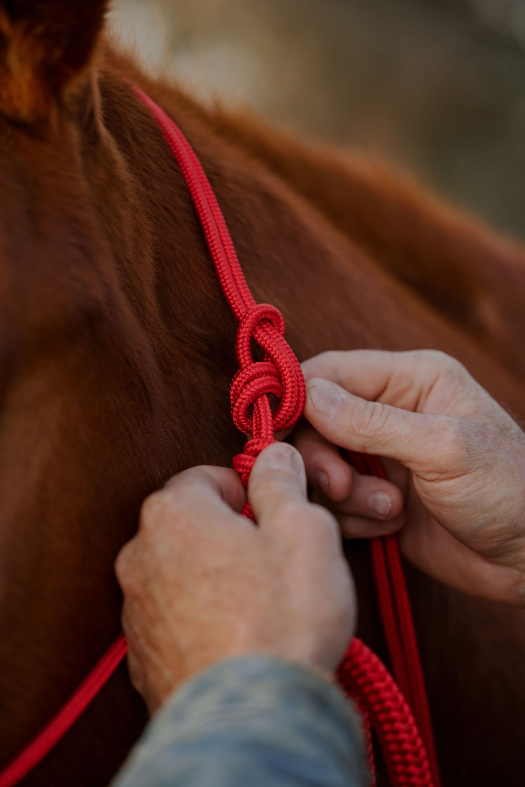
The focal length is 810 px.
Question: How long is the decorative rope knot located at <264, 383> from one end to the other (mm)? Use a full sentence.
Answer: The span of the decorative rope knot located at <264, 383> along its longest direction is 80 millimeters.

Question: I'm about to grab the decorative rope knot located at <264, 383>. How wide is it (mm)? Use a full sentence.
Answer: For the decorative rope knot located at <264, 383>, the width is 32 millimeters.

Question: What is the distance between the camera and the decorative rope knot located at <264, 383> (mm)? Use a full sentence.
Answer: The distance between the lens and the decorative rope knot located at <264, 383> is 353 millimeters.

